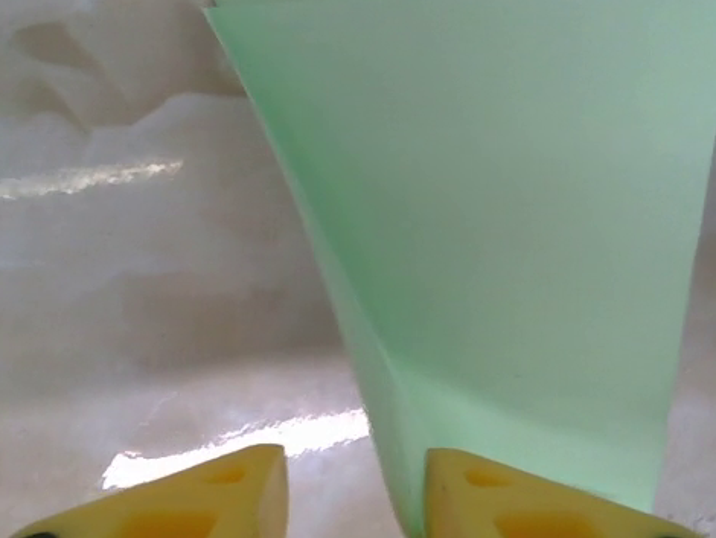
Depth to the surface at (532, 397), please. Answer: roughly 14.1 centimetres
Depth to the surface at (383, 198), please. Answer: roughly 12.3 centimetres
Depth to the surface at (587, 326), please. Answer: roughly 13.9 centimetres
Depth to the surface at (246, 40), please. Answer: roughly 11.3 centimetres
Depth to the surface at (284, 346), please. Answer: roughly 12.8 centimetres
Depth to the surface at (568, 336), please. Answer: roughly 13.9 centimetres
